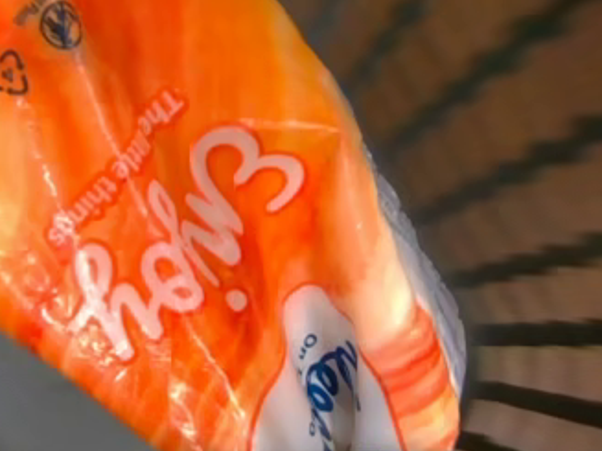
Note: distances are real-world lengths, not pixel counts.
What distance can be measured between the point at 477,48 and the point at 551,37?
0.03 metres

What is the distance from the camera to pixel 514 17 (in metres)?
0.18

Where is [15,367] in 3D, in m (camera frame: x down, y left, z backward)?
(0.065, 0.130, -0.264)

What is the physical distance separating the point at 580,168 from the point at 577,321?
0.221 ft

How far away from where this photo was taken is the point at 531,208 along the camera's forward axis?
222mm

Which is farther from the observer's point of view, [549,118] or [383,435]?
[549,118]

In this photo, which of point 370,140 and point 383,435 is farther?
point 370,140

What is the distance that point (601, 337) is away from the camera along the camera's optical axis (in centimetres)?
22.1

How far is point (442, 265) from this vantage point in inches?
11.73

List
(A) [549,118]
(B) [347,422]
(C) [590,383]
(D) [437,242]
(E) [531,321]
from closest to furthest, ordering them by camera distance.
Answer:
(B) [347,422]
(A) [549,118]
(C) [590,383]
(E) [531,321]
(D) [437,242]

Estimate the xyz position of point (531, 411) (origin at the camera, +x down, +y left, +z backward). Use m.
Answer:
(0.077, -0.094, -0.250)

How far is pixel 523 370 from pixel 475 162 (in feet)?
0.31

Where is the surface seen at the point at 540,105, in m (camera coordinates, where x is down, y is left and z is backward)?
(-0.038, -0.075, -0.193)

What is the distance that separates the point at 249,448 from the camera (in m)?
0.06

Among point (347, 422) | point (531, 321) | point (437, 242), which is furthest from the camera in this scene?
point (437, 242)

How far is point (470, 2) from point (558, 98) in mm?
41

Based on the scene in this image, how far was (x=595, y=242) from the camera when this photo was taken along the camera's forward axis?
7.97 inches

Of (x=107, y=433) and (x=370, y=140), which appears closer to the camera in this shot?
(x=107, y=433)

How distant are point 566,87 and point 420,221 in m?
0.12

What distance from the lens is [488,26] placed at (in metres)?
0.19

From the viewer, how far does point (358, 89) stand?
28.2 centimetres

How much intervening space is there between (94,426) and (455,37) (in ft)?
0.73

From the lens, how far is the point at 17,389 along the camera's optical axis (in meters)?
0.26
